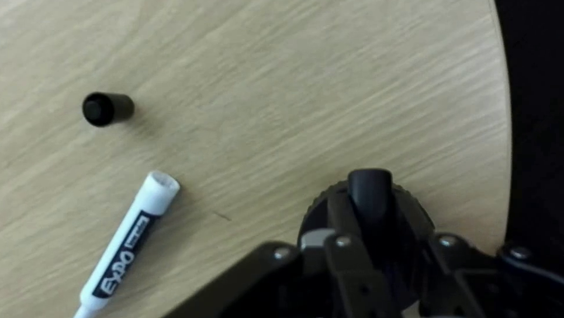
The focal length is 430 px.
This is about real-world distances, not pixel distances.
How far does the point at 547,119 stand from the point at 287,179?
0.91 meters

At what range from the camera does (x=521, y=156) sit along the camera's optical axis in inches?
37.88

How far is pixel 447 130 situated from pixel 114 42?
19.2cm

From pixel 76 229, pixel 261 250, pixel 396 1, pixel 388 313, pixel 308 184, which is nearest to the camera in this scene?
pixel 388 313

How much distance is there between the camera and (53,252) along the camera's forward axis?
274 mm

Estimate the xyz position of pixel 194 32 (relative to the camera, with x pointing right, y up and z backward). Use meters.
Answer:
(-0.048, 0.069, -0.241)

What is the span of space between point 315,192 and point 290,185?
0.60 inches

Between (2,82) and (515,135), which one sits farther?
(515,135)

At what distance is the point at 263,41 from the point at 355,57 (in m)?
0.05

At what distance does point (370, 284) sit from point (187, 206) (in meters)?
0.18

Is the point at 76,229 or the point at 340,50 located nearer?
the point at 340,50

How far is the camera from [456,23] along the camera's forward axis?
22.0cm

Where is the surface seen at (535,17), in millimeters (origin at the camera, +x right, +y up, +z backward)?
(541, 301, -916)

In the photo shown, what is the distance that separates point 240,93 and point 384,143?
0.08 m

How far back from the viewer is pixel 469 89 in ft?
0.73

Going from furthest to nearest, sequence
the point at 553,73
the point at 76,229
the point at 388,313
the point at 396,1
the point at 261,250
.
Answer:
the point at 553,73 → the point at 76,229 → the point at 396,1 → the point at 261,250 → the point at 388,313

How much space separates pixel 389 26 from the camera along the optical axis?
22.5cm

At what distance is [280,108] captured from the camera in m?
0.24

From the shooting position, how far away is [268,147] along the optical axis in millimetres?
244

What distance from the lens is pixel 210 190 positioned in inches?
9.95

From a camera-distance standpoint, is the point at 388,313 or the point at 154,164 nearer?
the point at 388,313

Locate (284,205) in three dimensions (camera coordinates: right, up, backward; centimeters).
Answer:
(0.2, -2.7, -24.8)

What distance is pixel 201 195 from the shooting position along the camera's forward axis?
254 mm
